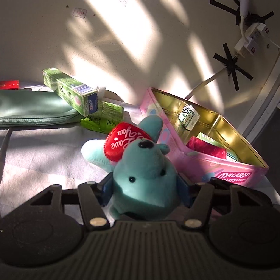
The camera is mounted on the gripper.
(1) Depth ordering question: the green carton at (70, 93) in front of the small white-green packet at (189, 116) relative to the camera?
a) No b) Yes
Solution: b
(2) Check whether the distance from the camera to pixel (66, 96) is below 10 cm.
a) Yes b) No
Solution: b
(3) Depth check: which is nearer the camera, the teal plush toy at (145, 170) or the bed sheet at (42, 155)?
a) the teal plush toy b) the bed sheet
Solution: a
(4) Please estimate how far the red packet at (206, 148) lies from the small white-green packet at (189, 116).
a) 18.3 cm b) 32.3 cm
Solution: a
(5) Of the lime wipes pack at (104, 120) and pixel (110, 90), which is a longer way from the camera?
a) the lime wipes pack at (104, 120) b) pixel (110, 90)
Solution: b
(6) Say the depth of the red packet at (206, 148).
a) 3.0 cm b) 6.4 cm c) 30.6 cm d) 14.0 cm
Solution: c
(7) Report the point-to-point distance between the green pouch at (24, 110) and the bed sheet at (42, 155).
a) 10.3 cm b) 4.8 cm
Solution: a
